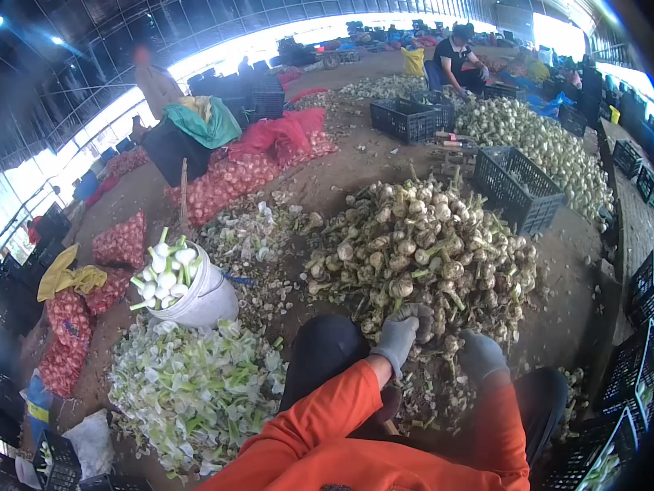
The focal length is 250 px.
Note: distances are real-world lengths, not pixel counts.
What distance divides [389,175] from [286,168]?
0.708 meters

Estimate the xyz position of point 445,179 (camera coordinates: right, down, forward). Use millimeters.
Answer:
(699, -384, 1327)

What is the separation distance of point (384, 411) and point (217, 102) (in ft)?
6.444

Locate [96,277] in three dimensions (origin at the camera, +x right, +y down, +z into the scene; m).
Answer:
(-1.546, 0.204, 1.172)

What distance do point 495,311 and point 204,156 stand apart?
1.888 m

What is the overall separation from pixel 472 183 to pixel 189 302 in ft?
4.889

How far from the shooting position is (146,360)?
0.667 meters

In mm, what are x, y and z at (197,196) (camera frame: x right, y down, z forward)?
(-813, -317, 1430)

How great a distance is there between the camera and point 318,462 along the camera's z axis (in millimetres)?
186

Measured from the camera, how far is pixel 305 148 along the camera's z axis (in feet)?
5.455

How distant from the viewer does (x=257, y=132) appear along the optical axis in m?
1.476

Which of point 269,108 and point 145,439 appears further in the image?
point 269,108

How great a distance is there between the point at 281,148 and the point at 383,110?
0.909m

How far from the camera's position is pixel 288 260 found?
1.187 meters

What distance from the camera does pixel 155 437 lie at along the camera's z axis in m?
0.604

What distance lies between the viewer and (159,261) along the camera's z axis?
0.682 meters

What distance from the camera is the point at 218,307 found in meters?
0.863

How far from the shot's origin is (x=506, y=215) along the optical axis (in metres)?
1.012

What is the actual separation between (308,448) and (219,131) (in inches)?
72.96
